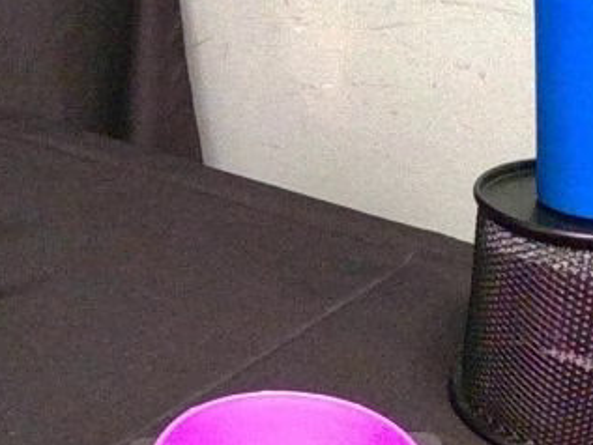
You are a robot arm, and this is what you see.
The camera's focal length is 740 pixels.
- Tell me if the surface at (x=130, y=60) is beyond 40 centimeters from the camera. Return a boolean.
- true
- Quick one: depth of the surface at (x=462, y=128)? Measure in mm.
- 776 millimeters
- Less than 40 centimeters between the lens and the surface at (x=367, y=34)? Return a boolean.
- false
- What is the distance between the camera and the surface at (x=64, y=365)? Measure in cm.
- 35.0 centimeters
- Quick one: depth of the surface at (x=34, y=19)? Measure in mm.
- 848 millimeters
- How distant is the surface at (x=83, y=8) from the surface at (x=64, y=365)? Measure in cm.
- 65.2 centimeters
